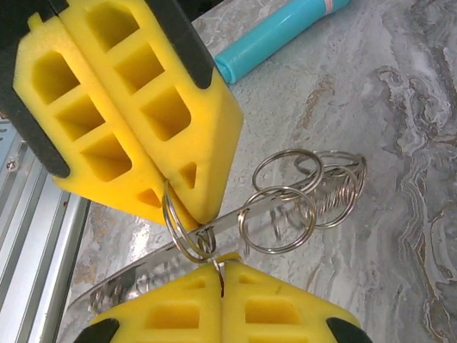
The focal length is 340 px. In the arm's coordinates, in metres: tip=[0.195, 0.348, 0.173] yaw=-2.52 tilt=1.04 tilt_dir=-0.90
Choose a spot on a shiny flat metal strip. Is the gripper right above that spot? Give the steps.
Shiny flat metal strip: pixel (140, 266)
Where the gripper would land: (242, 340)
Offset right in the image ≈ -0.074 m
Offset up in the image ≈ 0.050 m
Image right, in the arm's axes = (cos(yaw), sin(yaw)) = (cos(-2.52), sin(-2.52)) = (-0.813, -0.582)
Image up, in the arm's axes = (-sin(yaw), cos(yaw)) = (0.582, -0.813)
Move = offset right × image right + offset up × image up = -0.074 × (-0.813, -0.582) + 0.050 × (0.582, -0.813) = (0.089, 0.002) m
Goal = tip + move = (0.195, 0.348) + (0.089, 0.002) = (0.284, 0.350) m
Length of the move = √(0.089² + 0.002²) = 0.089 m
Lined up (within 0.02 m)? 0.089 ≥ 0.02, so no
